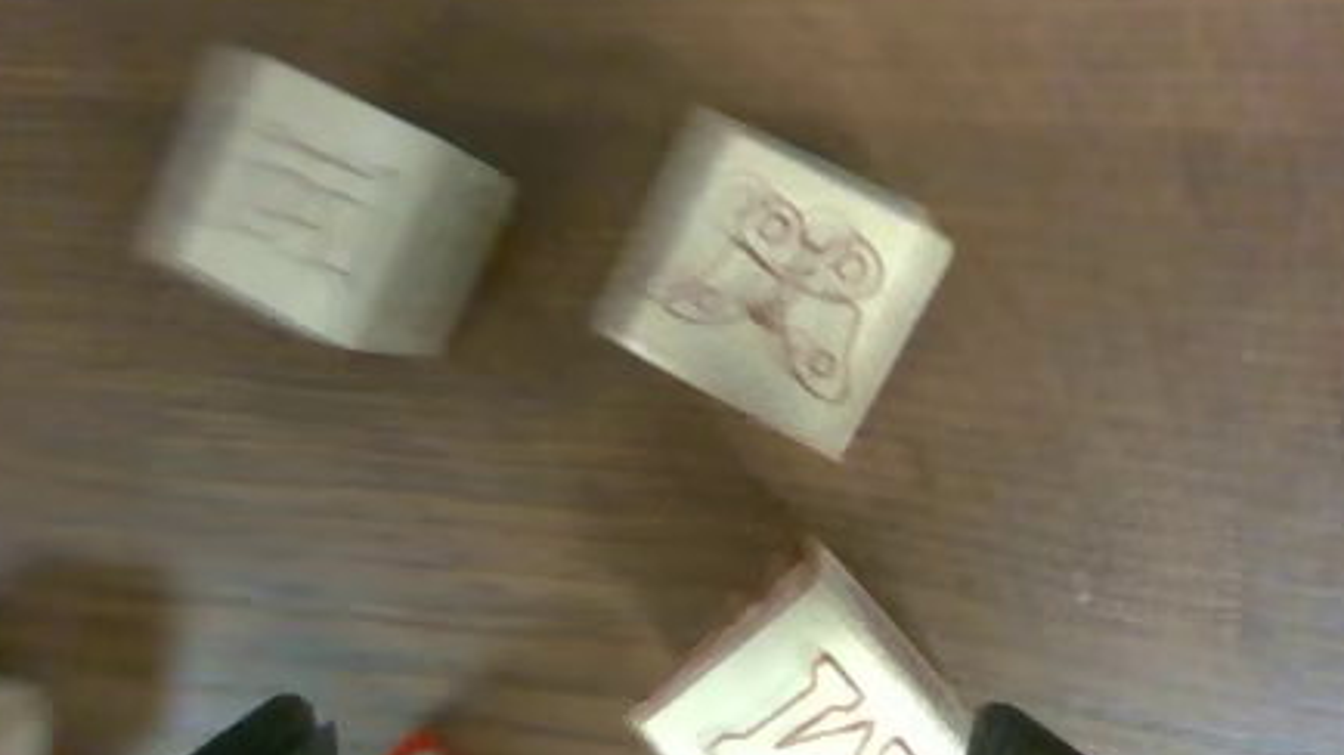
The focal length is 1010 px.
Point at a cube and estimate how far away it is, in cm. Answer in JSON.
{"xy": [326, 215], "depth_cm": 12.5}
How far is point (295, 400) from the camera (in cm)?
15.6
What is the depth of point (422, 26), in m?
0.15
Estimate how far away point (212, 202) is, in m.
0.12
